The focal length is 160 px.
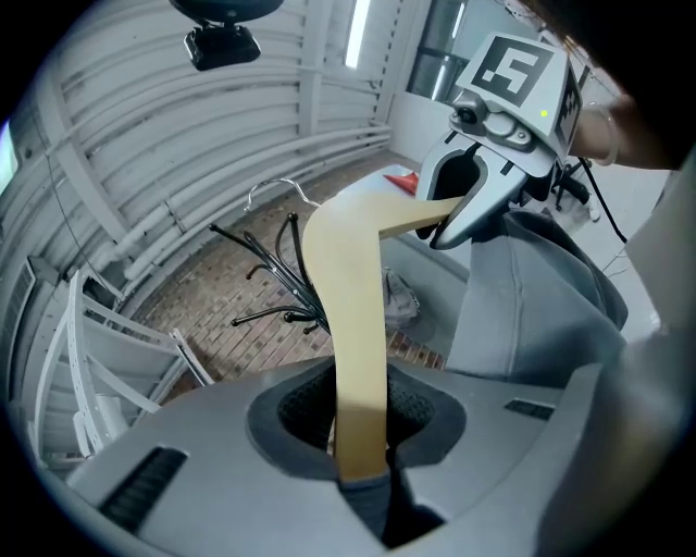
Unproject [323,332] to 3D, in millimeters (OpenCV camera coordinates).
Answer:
(-142, 296, 850)

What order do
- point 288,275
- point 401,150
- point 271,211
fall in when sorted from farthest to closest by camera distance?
point 401,150, point 271,211, point 288,275

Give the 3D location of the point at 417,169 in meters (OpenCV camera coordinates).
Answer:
(1.189, -1.923, 2.487)

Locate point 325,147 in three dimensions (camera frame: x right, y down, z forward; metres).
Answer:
(-0.272, -1.462, 1.552)

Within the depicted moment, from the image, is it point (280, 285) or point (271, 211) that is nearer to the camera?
point (280, 285)

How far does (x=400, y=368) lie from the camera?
0.281ft

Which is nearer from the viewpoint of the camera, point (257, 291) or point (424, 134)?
point (257, 291)

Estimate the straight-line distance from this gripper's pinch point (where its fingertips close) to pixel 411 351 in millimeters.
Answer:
863

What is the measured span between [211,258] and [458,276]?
1416 millimetres

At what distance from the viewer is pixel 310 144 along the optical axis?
1303mm

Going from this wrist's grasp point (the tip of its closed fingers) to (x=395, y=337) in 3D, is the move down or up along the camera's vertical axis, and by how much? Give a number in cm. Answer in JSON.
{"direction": "down", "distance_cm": 27.9}

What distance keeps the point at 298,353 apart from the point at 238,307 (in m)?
0.44

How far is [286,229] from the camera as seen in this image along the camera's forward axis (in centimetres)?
121.3

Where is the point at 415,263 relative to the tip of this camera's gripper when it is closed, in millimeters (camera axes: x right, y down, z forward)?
(194, -95, 371)

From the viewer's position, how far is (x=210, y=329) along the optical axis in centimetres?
73.6

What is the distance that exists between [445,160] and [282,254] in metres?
1.11

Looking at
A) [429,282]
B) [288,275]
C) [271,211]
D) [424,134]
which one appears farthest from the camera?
[424,134]

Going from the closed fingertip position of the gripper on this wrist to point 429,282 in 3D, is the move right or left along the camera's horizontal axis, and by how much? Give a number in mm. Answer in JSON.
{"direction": "right", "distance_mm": 246}

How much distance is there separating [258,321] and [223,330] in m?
0.21

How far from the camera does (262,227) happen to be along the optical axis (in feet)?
3.90

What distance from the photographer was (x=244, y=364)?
2.259ft

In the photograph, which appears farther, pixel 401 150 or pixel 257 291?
pixel 401 150

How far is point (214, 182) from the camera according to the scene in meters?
0.80

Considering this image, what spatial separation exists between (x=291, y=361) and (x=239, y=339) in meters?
0.31

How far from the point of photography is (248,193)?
110.0 centimetres

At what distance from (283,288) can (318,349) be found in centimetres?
41.4

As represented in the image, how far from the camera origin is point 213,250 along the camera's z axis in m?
1.00
